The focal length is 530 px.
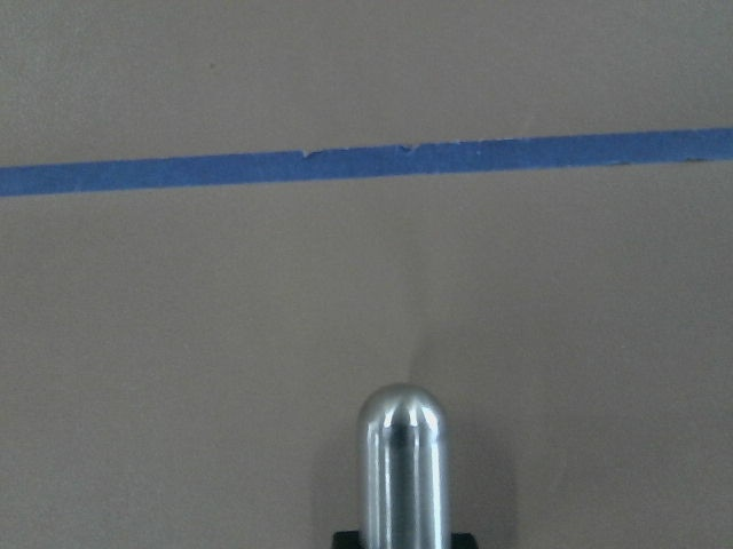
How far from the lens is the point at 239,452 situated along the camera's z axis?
6.65 inches

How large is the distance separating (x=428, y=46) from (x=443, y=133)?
2.8 centimetres

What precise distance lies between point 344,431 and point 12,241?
0.126 metres

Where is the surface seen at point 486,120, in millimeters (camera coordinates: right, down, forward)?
(37, -49, 166)

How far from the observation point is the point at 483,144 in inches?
6.53

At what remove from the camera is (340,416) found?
0.167 meters

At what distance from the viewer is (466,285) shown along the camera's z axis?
6.48 inches

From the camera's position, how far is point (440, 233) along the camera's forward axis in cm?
16.6

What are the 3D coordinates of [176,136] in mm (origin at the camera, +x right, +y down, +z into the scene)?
(-61, -46, 172)

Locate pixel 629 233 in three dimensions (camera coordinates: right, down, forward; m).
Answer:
(0.080, -0.013, 0.162)

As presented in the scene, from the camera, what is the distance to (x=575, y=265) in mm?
163

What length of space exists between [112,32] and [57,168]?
48mm

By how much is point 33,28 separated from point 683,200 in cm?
21.6

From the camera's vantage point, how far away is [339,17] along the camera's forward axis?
0.556 ft

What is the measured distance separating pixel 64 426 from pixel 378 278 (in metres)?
0.113

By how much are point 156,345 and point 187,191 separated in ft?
0.167

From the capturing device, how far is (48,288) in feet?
0.571

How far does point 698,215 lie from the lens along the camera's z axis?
16.1 cm
